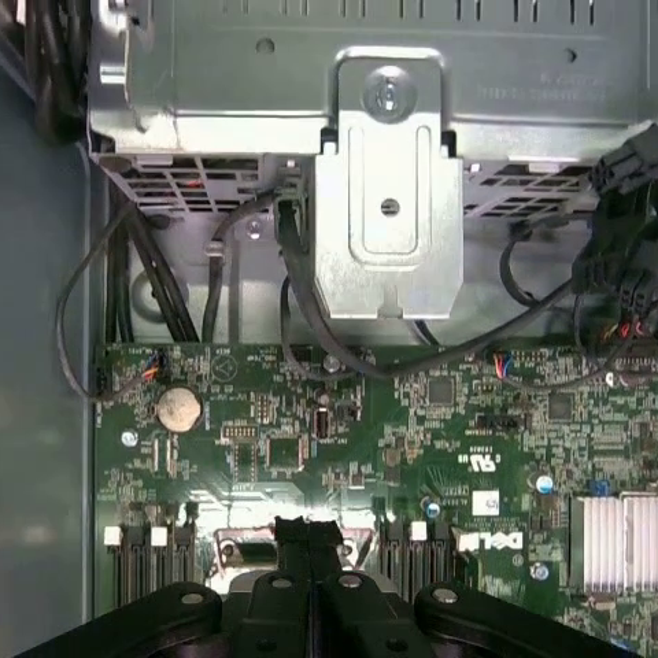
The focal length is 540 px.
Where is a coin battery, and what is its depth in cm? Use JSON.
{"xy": [178, 405], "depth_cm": 24.9}
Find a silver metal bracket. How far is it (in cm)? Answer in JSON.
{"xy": [390, 206], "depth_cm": 17.8}
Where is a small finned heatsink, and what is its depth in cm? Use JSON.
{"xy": [629, 542], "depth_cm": 25.1}
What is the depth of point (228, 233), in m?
0.269
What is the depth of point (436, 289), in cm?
17.5
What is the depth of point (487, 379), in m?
0.259
